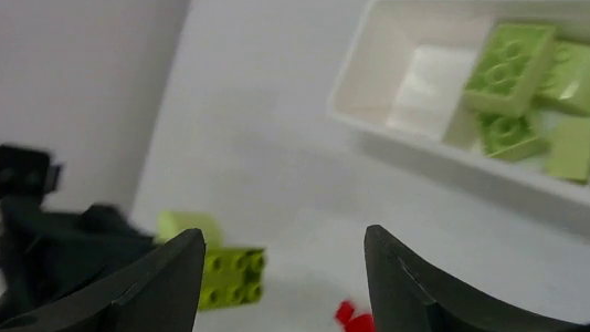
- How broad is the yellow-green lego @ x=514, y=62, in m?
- Looks like 0.037 meters.
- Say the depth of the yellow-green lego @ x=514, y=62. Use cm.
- Close to 23.9 centimeters.
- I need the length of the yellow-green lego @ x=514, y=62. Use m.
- I make the yellow-green lego @ x=514, y=62 about 0.053 meters.
